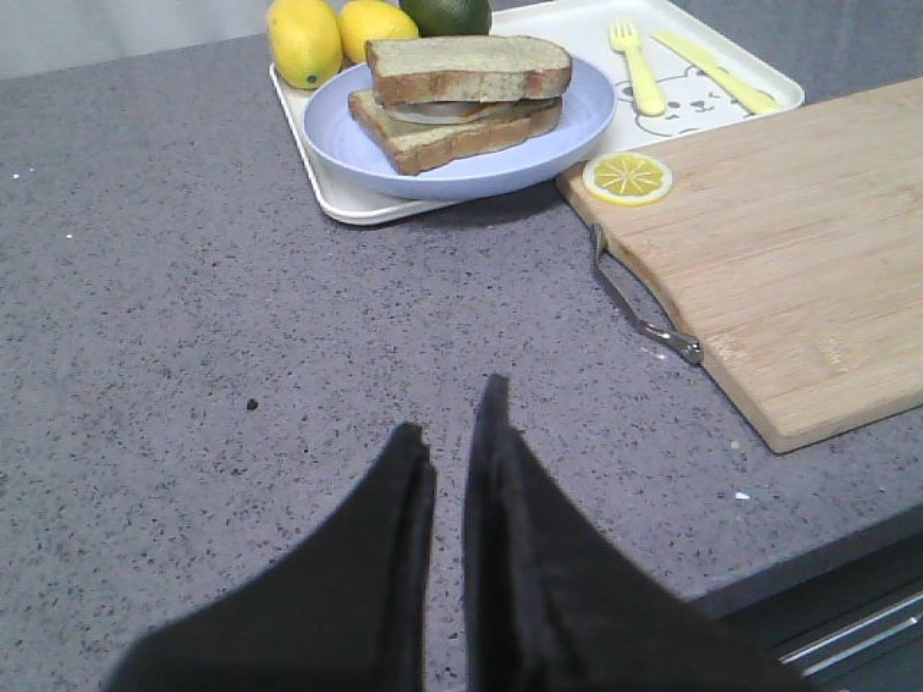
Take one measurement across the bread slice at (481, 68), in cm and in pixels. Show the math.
Real size ≈ 13.4 cm
Edge pixels: (371, 71), (572, 66)
Size in the image = √((572 − 371)² + (71 − 66)²) = 201 px
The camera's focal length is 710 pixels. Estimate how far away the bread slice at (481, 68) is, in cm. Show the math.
Depth = focal length × real size ÷ size in the image = 710 × 13.4 ÷ 201 = 47.3 cm
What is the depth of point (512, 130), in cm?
48.9
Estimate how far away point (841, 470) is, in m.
0.322
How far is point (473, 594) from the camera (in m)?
0.103
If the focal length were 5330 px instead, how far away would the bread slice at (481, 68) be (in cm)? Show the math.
Depth = focal length × real size ÷ size in the image = 5330 × 13.4 ÷ 201 = 355.3 cm
